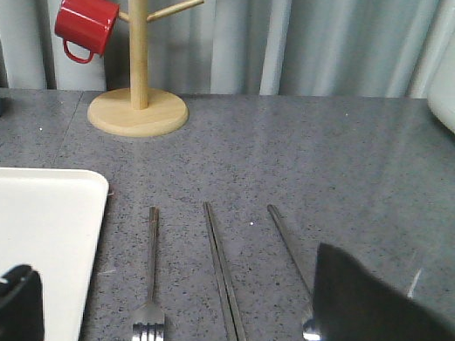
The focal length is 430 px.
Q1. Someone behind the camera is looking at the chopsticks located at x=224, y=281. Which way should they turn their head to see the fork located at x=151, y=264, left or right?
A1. left

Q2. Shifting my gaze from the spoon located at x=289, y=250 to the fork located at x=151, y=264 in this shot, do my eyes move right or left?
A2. left

